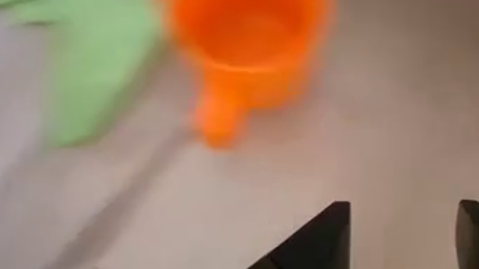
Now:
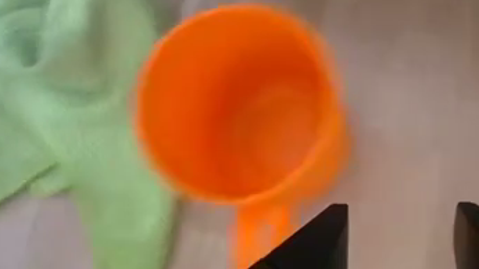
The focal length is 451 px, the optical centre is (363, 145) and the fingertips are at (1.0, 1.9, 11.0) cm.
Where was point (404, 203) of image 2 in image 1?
[337, 144]
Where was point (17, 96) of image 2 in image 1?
out of view
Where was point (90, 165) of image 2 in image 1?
[81, 9]
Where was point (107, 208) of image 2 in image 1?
[82, 50]
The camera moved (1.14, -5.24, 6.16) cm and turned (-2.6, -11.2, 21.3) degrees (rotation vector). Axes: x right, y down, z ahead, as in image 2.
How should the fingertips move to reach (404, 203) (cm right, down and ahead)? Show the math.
Match in image 1: (337, 144)
Lens distortion: small
Corrected for the turn = (337, 144) rotated by (2.6, 11.2, -21.3) degrees = (421, 117)
Disparity in y = 117 - 203 = -86 px
Pixels from centre = 117 - 145 = -28 px
Depth = (focal length · move down - pixels from centre · move ahead) / disparity = (451 · (-5.24) - (-28) · 6.16) / (-86) = (-2363.24 - (-172.48)) / (-86) = -2190.76 / (-86) = 25.5 cm
Right of the camera = (x - centre x) · depth / focal length = (404 - 363) · 25.5 / 451 = 2.3 cm
Down from the camera = (y - centre y) · depth / focal length = (203 - 145) · 25.5 / 451 = 3.3 cm
Offset = (right, down, depth) - fingertips = (2.3, 3.3, 25.5) - (1.0, 1.9, 11.0) = (1.3, 1.4, 14.5) cm
If I closed now, would that point be between the fingertips? no
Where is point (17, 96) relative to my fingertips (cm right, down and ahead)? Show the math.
Match in image 1: out of view, so can't triangulate
Depth by eye ≈ 25.3 cm
Right of the camera ≈ -19.7 cm
Down from the camera ≈ -2.8 cm
Offset = (right, down, depth) - fingertips = (-19.7, -2.8, 25.3) - (1.0, 1.9, 11.0) = (-20.7, -4.7, 14.3) cm
If I closed now, would that point be between the fingertips? no
